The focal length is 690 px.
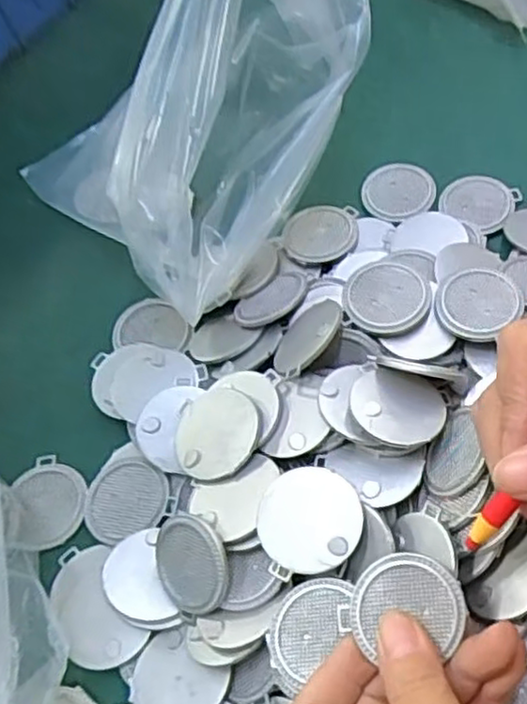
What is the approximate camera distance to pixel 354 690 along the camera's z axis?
0.751 feet

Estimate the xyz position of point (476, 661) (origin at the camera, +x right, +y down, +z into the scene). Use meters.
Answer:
(0.072, 0.105, 0.215)

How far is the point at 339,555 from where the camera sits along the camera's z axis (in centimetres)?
26.0

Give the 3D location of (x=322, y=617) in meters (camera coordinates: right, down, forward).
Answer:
(0.024, 0.103, 0.256)

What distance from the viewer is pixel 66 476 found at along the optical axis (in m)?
0.35

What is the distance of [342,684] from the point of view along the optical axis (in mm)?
229

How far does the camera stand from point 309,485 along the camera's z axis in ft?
0.89

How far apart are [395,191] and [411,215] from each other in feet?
0.07

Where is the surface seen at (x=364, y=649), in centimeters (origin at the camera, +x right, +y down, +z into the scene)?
(3.6, 10.6, 23.3)

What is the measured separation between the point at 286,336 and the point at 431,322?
6.9 cm

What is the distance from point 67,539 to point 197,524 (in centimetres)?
8.2

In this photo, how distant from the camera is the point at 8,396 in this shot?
38.2 cm

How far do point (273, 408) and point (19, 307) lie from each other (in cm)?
17.6

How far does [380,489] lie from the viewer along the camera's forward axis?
0.28 meters

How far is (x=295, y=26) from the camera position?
0.36 m

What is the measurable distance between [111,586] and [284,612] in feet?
0.26

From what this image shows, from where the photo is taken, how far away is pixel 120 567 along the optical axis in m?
0.30

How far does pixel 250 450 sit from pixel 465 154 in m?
0.21

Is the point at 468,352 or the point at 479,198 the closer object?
the point at 468,352
